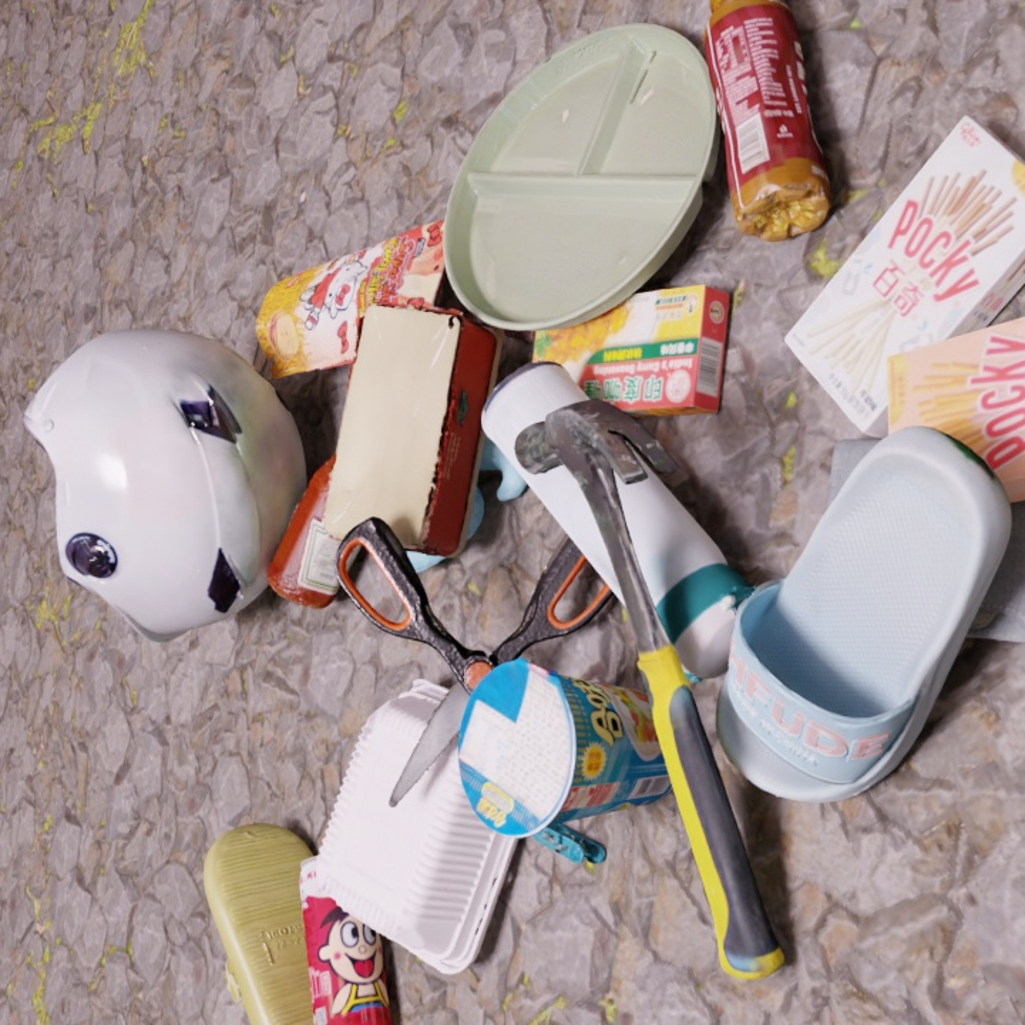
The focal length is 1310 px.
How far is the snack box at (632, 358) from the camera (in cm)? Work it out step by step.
Edges: (532, 353), (726, 352)
Physical span across the view: about 12.7 cm
Span in the image = sqrt((726 - 532)^2 + (353 - 352)^2) = 194 px
Depth = focal length * physical span / span in the image = 1310 * 12.7 / 194 = 85.8 cm
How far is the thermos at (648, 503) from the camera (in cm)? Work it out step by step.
Edges: (501, 380), (727, 659)
Physical span across the view: about 21.7 cm
Span in the image = sqrt((727 - 501)^2 + (659 - 380)^2) = 359 px
Depth = focal length * physical span / span in the image = 1310 * 21.7 / 359 = 79.2 cm
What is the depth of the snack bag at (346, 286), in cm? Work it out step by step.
Edges: (258, 343), (444, 271)
Physical span across the view: about 15.9 cm
Span in the image = sqrt((444 - 258)^2 + (343 - 271)^2) = 199 px
Depth = focal length * physical span / span in the image = 1310 * 15.9 / 199 = 104.7 cm
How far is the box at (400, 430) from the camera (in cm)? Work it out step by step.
Edges: (452, 311), (407, 549)
Physical span across the view: about 16.7 cm
Span in the image = sqrt((452 - 407)^2 + (549 - 311)^2) = 242 px
Depth = focal length * physical span / span in the image = 1310 * 16.7 / 242 = 90.4 cm
